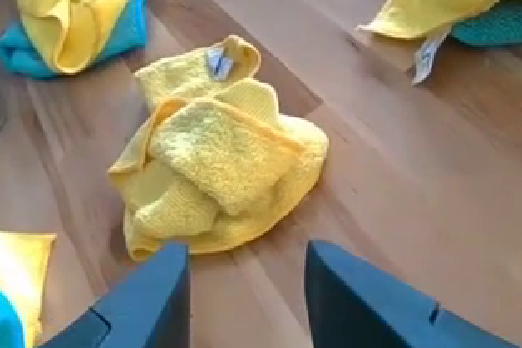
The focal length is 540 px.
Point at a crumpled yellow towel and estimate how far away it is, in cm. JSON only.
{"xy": [220, 155], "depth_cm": 28.9}
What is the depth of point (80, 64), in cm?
45.2
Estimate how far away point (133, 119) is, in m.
0.403
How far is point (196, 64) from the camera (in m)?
0.366
